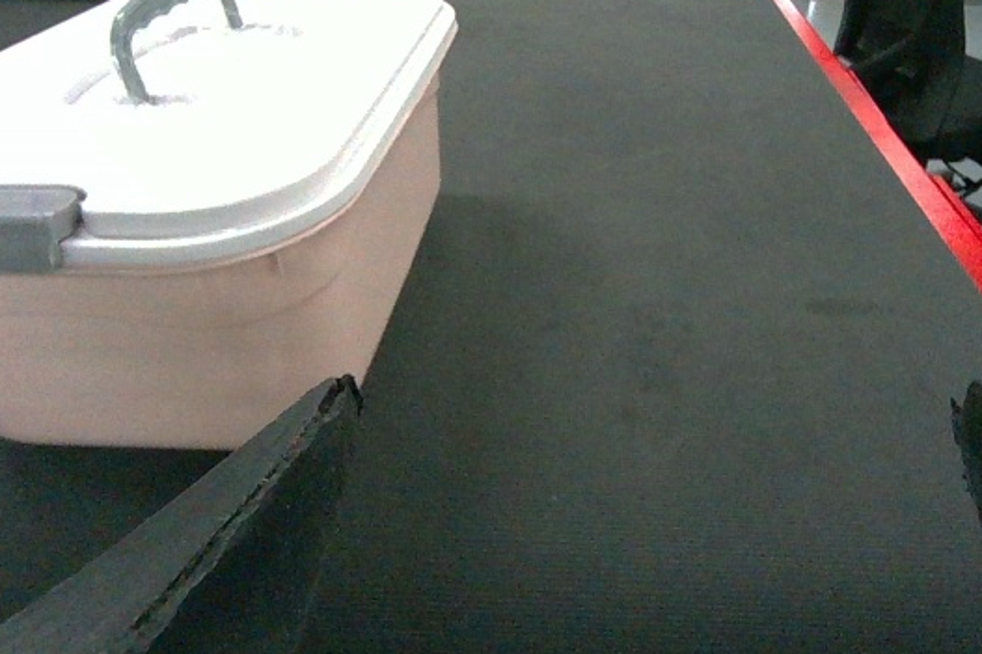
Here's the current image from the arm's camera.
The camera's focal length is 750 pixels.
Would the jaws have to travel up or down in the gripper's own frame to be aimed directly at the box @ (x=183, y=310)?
down
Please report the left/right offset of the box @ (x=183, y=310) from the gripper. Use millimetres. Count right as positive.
-169
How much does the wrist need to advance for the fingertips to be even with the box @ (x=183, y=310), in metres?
0.157
